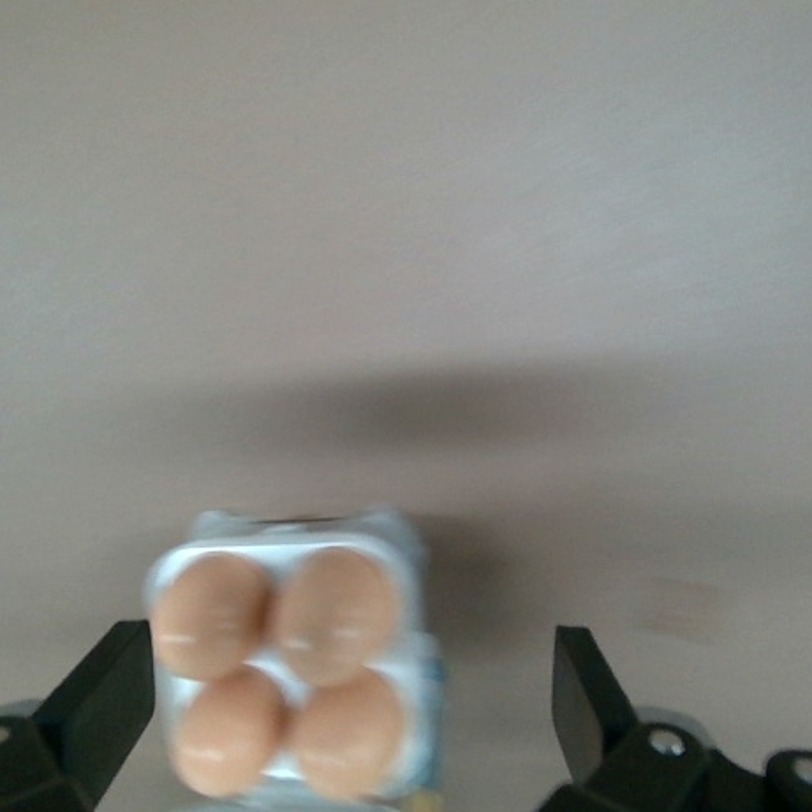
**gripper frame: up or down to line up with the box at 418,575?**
Go down.

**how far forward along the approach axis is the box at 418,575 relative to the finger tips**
That'd be 10.8 cm.

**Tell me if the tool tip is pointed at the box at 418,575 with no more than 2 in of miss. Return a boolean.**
True

